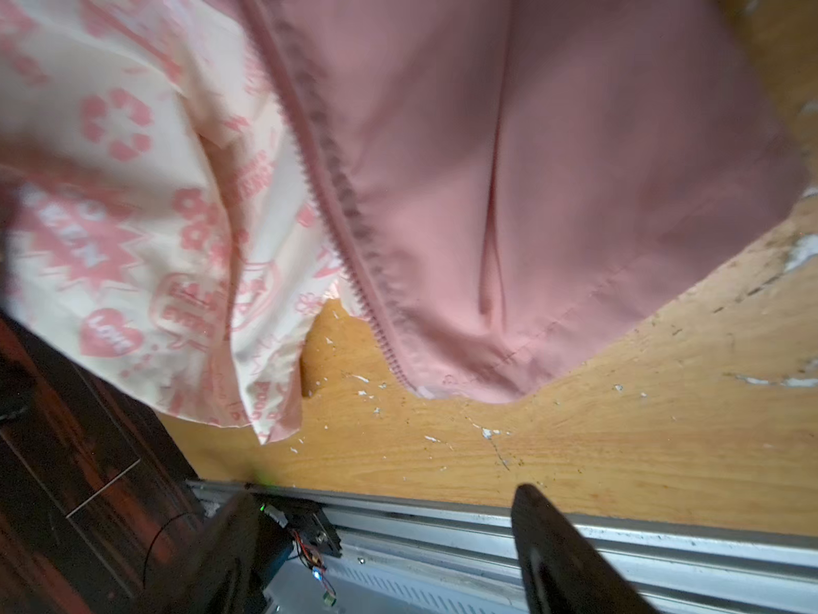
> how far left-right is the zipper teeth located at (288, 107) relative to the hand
left by 3.1 centimetres
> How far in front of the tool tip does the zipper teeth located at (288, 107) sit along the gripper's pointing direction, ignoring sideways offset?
approximately 8.1 centimetres
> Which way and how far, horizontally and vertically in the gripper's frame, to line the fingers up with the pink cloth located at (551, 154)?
right by 6.3 centimetres; up by 7.8 centimetres
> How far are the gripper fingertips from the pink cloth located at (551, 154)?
approximately 12.4 centimetres
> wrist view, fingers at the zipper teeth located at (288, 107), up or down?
up
